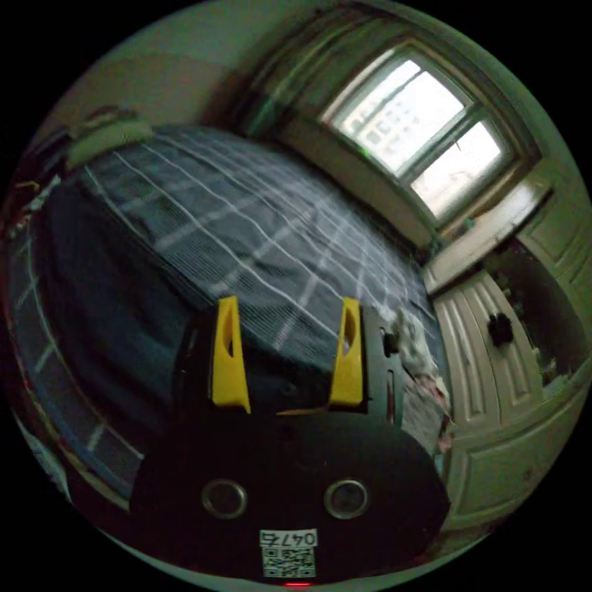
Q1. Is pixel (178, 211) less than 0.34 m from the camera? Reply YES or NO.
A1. NO

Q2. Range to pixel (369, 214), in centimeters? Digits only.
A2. 184.5

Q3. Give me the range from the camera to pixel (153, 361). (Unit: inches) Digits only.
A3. 11.2

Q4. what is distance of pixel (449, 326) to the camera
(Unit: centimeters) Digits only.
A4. 114.9

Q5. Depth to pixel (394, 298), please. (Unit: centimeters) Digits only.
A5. 108.9

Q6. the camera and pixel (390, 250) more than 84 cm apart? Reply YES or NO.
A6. YES

